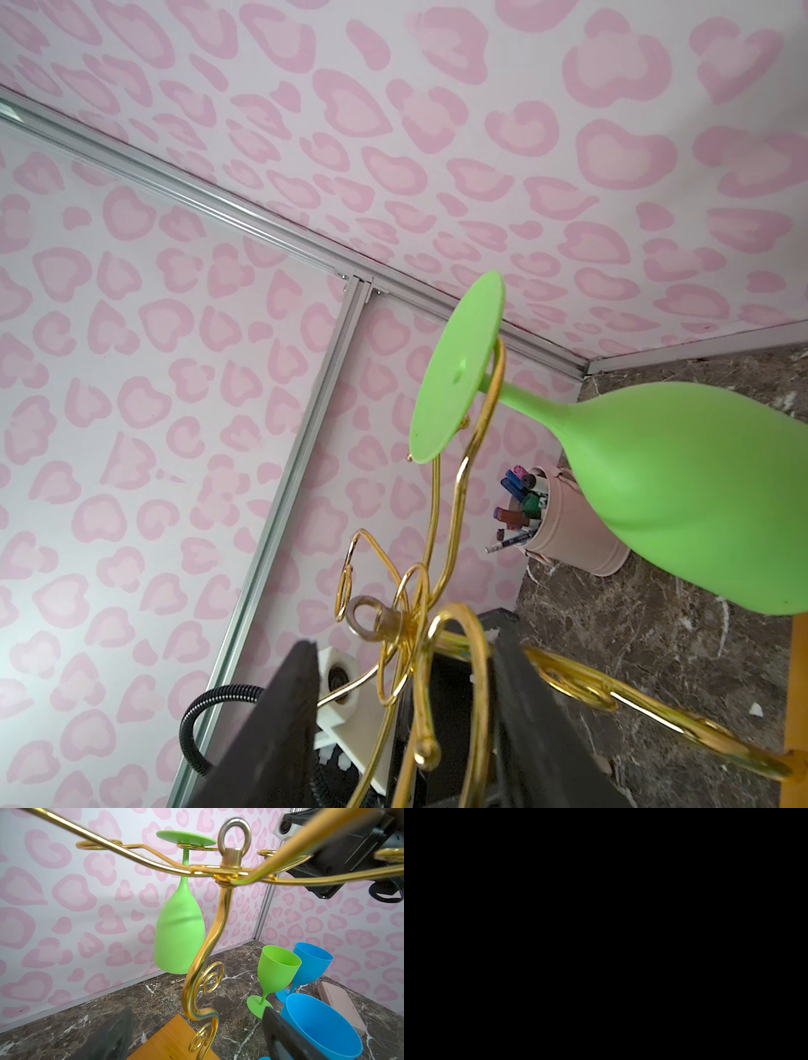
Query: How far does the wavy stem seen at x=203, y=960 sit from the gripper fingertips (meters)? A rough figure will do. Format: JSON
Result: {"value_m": 0.03}
